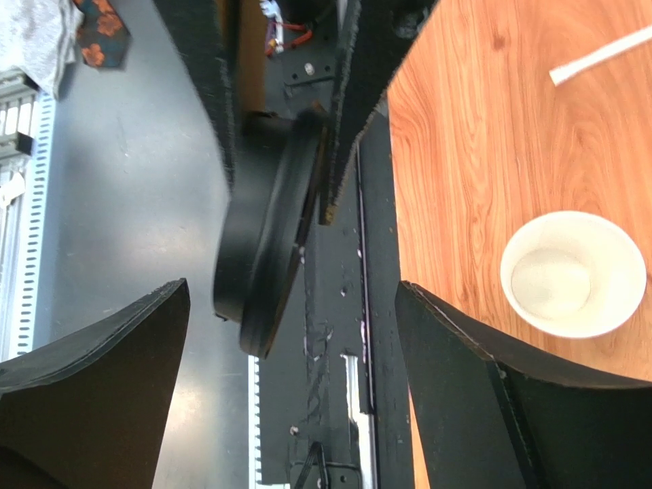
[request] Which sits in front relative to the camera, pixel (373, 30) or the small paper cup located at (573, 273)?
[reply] pixel (373, 30)
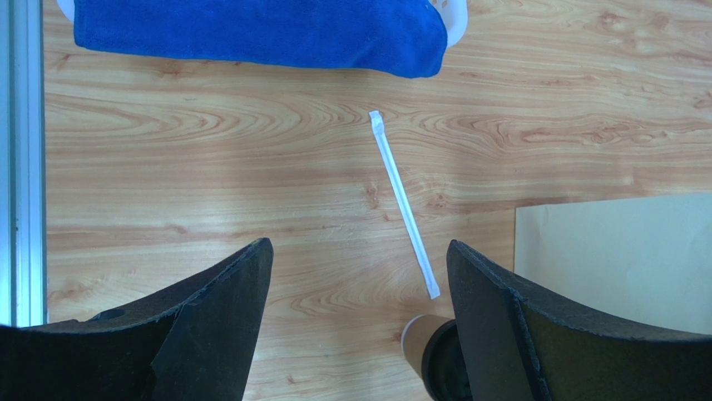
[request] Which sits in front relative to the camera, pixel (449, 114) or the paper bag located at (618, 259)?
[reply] the paper bag located at (618, 259)
